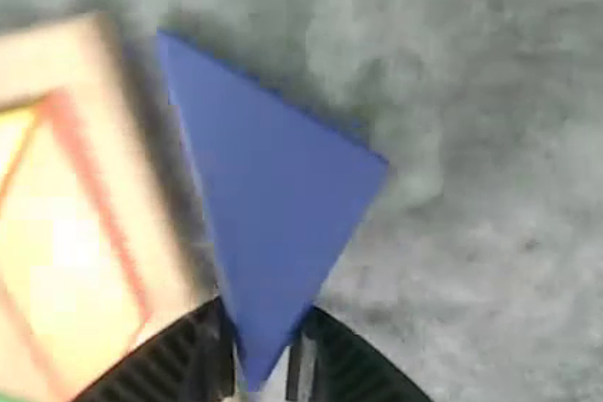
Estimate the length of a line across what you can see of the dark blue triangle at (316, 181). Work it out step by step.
Real size ≈ 3.3 cm
Endpoints: (204, 212), (386, 163)
Size in the image = sqrt((386 - 204)^2 + (212 - 163)^2) = 188 px
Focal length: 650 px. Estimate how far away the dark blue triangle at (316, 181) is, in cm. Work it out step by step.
Distance from the camera = focal length * real size / size in the image = 650 * 3.3 / 188 = 11.4 cm
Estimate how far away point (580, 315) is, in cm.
14.0
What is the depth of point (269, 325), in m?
0.118
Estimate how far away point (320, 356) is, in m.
0.113
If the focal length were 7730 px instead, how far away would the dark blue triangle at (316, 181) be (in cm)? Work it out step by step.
Distance from the camera = focal length * real size / size in the image = 7730 * 3.3 / 188 = 135.7 cm
